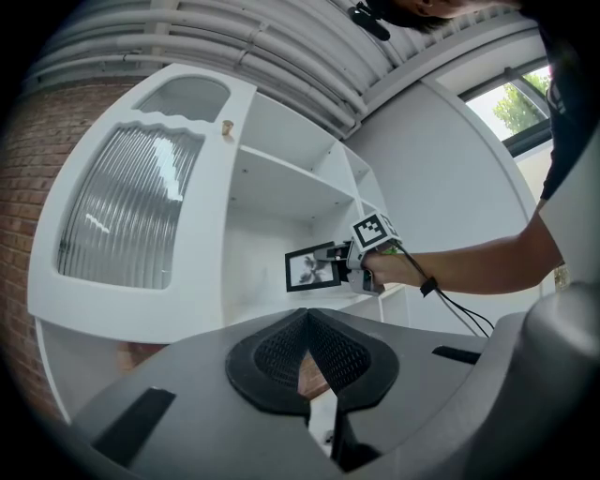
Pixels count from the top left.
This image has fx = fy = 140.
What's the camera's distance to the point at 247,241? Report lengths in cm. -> 45cm
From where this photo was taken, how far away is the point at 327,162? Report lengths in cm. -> 55cm
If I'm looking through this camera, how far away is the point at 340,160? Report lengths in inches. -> 20in
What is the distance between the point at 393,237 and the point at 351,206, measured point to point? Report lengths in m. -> 0.25m
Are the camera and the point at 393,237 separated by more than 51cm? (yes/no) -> no
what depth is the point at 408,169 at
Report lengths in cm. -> 79cm
